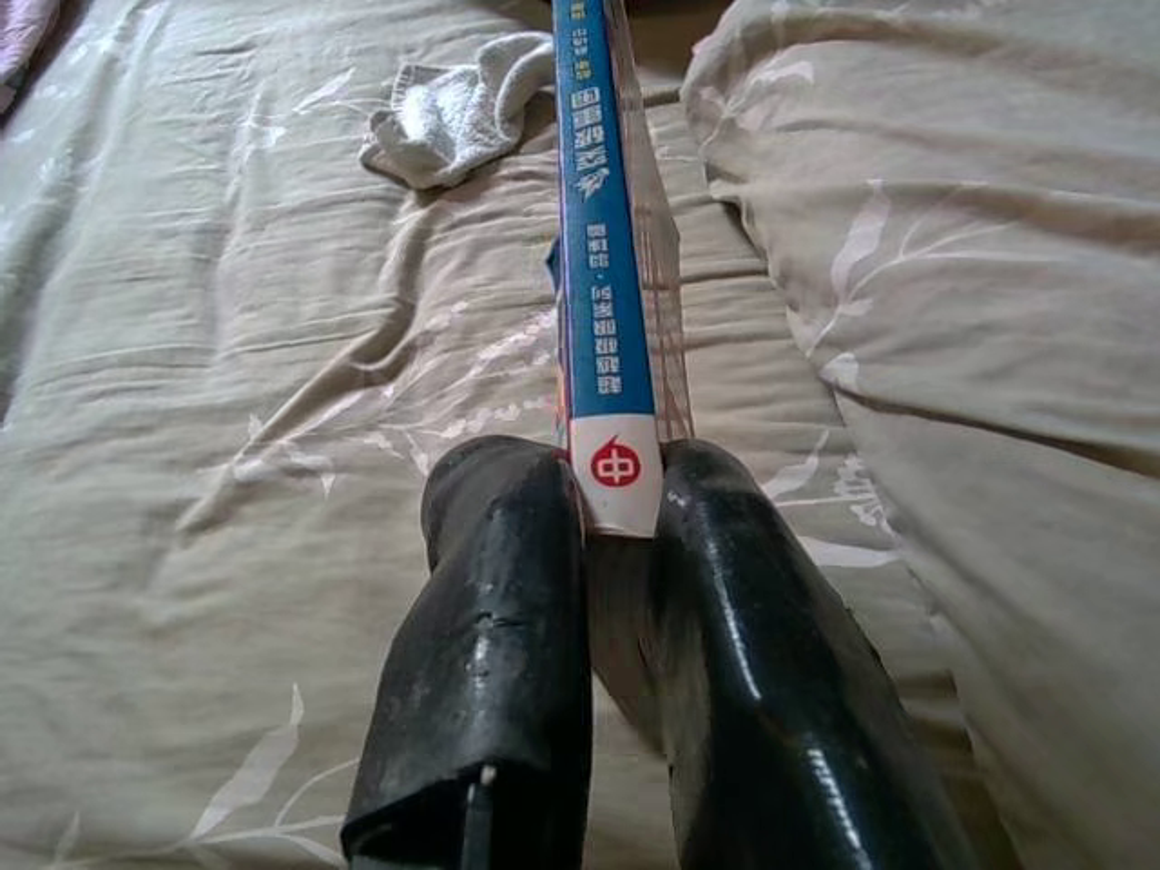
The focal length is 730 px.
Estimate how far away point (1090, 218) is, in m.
0.316
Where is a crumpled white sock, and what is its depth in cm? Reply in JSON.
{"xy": [452, 115], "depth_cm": 60.4}
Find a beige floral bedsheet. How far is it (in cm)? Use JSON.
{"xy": [272, 455], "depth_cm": 44.8}
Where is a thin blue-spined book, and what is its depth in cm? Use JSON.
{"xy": [606, 272], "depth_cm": 11.0}
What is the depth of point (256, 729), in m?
0.348
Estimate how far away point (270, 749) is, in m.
0.341
